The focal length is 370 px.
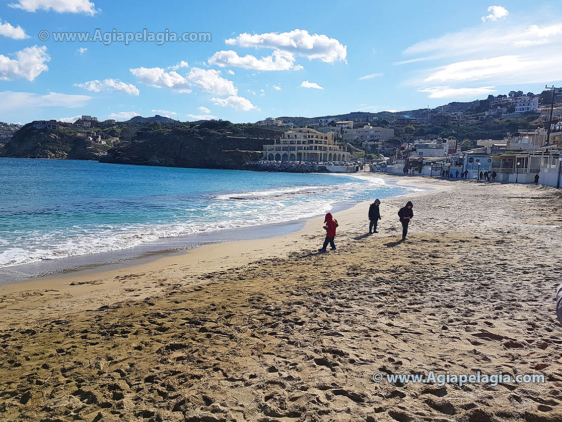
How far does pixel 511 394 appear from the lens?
327 cm

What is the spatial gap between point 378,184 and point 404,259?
4440 centimetres

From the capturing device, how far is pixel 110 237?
1265 centimetres

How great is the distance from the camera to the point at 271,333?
4.64 metres

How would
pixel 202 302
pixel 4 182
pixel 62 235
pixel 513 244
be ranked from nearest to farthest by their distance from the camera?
pixel 202 302, pixel 513 244, pixel 62 235, pixel 4 182

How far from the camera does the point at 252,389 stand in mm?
3452

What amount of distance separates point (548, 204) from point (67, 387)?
824 inches

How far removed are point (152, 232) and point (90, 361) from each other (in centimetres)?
1035

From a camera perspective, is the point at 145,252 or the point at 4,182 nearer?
the point at 145,252

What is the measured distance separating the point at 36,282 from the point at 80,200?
19.5m

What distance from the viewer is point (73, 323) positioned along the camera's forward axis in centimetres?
524

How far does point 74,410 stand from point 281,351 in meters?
2.08

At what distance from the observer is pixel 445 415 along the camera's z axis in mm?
3032

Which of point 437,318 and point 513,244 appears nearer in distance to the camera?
point 437,318

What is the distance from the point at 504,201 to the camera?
21430mm

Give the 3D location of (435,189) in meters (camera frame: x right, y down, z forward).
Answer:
(16.53, -2.31, 39.63)

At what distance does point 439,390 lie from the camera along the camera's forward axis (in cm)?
336

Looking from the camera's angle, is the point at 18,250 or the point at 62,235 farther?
the point at 62,235

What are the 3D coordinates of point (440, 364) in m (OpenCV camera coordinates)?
(1.64, 1.58, 3.80)

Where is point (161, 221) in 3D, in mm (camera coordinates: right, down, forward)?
(-5483, 491, 16760)

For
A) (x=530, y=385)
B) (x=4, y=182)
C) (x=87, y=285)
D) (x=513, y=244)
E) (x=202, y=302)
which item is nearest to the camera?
(x=530, y=385)

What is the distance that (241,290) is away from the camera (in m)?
6.54

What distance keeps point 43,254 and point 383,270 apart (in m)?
9.09
